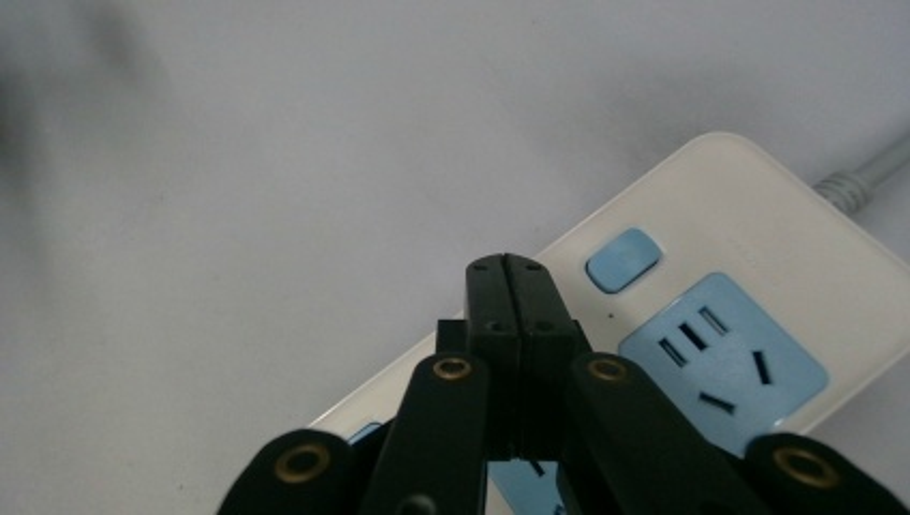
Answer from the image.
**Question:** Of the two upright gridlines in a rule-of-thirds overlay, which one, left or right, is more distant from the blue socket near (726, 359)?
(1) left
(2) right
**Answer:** (1)

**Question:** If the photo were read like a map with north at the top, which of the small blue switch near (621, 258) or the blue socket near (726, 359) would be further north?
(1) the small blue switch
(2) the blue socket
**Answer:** (1)

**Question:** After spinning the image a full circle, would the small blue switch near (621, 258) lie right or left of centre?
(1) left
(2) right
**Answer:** (2)

